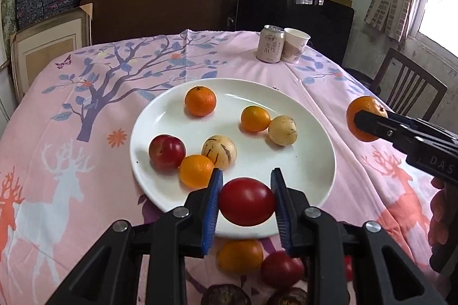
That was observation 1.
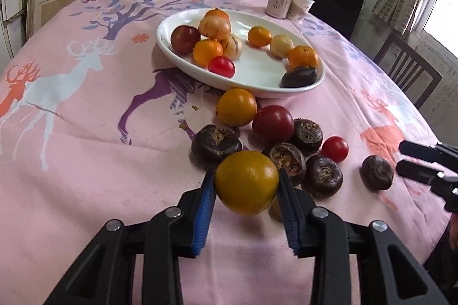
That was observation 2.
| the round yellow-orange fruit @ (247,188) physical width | 1.4 inches |
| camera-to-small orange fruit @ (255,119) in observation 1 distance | 10.7 inches |
